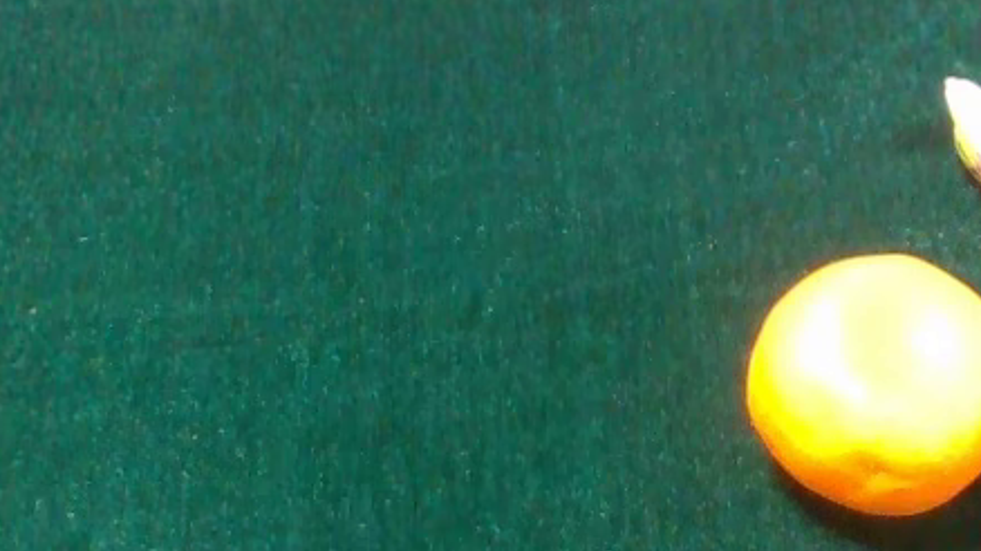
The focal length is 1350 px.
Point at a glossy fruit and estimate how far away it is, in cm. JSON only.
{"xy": [883, 375], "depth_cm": 37.4}
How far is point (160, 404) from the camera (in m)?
0.437
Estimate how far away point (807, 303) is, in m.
0.389
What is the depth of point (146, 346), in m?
0.449
